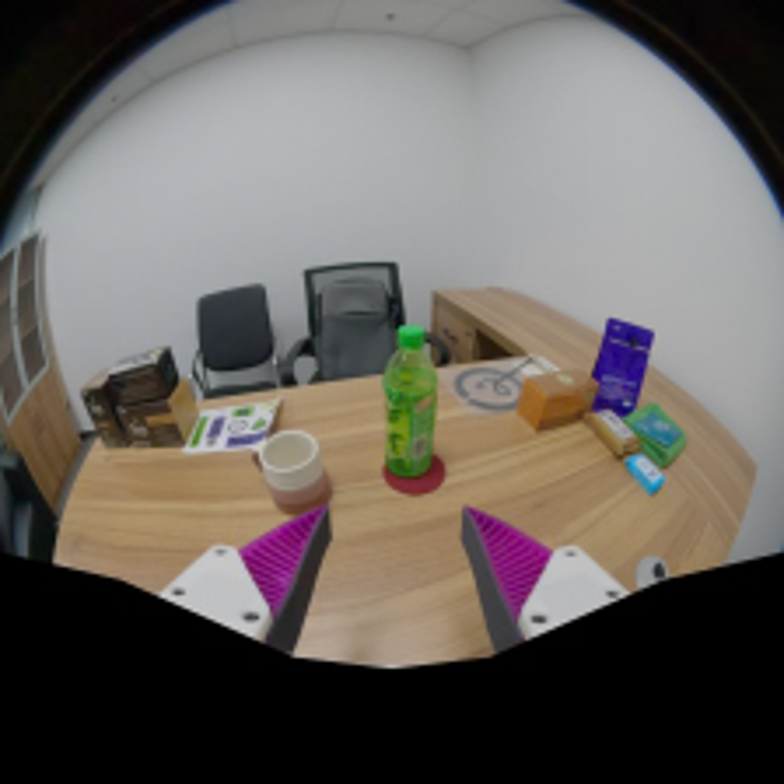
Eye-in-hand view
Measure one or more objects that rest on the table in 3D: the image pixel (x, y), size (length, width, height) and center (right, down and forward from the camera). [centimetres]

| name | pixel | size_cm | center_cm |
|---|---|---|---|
| white and pink mug | [292, 463] | [8.1, 7.7, 7.9] | [-12.4, 10.6, 36.2] |

